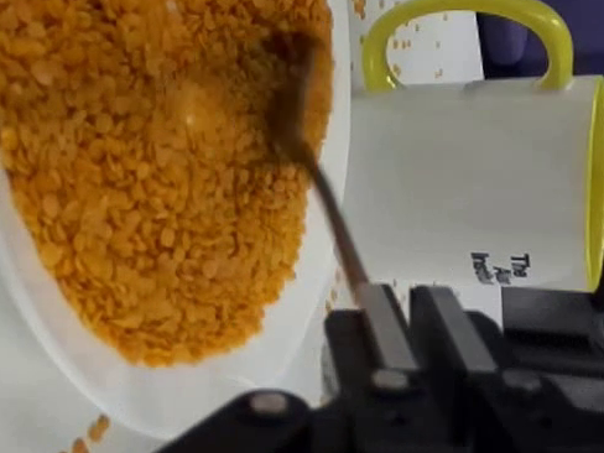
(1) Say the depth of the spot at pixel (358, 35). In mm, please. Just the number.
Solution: 356
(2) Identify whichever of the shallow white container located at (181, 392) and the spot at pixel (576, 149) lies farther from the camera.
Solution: spot at pixel (576, 149)
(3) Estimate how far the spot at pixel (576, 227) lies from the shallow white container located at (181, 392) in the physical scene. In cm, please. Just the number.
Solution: 15.6
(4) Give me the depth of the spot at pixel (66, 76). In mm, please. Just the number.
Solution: 166
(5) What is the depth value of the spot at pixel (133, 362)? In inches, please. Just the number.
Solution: 7.4
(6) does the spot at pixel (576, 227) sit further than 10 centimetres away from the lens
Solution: yes
